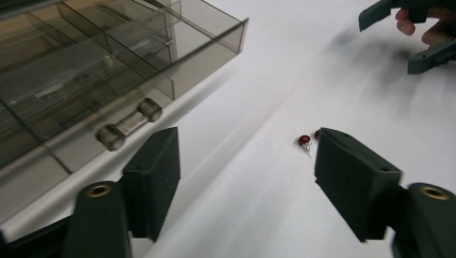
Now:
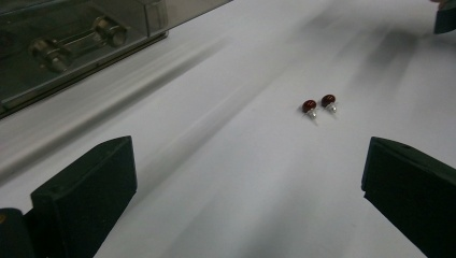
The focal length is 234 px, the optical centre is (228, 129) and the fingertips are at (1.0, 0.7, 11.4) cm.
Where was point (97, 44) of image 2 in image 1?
[140, 123]
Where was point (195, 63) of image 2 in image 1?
[204, 97]
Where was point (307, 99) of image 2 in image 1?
[303, 134]
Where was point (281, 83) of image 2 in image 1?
[279, 116]
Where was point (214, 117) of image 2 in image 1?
[223, 152]
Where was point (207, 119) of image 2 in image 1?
[217, 154]
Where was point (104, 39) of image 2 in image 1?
[145, 117]
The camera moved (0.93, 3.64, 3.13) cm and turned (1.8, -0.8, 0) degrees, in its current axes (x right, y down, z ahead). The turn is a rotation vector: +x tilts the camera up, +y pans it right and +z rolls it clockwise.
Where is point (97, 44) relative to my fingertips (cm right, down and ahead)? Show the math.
Match in image 1: (140, 123)
Lens distortion: small
With the camera's turn undone = (140, 123) rotated by (-1.8, 0.8, 0) degrees = (144, 130)
Disparity in y = 130 - 44 = 86 px
Pixels from centre = 130 - 129 = 1 px
Depth = (focal length · move down - pixels from centre · move ahead) / disparity = (234 · 3.64 - 1 · 3.13) / 86 = (851.76 - 3.13) / 86 = 848.63 / 86 = 9.9 cm
Right of the camera = (x - centre x) · depth / focal length = (97 - 228) · 9.9 / 234 = -5.5 cm
Down from the camera = (y - centre y) · depth / focal length = (44 - 129) · 9.9 / 234 = -3.6 cm
From the fingertips = (right, down, depth) - fingertips = (-5.5, -3.6, 9.9) - (1.0, 0.7, 11.4) = (-6.5, -4.3, -1.5) cm
Between the fingers? no
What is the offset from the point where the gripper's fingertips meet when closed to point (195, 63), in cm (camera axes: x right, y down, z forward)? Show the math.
Match in image 1: (204, 97)
Lens distortion: small
With the camera's turn undone = (204, 97) rotated by (-1.8, 0.8, 0) degrees = (207, 104)
Disparity in y = 104 - 63 = 41 px
Pixels from centre = 104 - 129 = -25 px
Depth = (focal length · move down - pixels from centre · move ahead) / disparity = (234 · 3.64 - (-25) · 3.13) / 41 = (851.76 - (-78.25)) / 41 = 930.01 / 41 = 22.7 cm
Right of the camera = (x - centre x) · depth / focal length = (195 - 228) · 22.7 / 234 = -3.2 cm
Down from the camera = (y - centre y) · depth / focal length = (63 - 129) · 22.7 / 234 = -6.4 cm
From the fingertips = (right, down, depth) - fingertips = (-3.2, -6.4, 22.7) - (1.0, 0.7, 11.4) = (-4.2, -7.1, 11.3) cm
Between the fingers? no
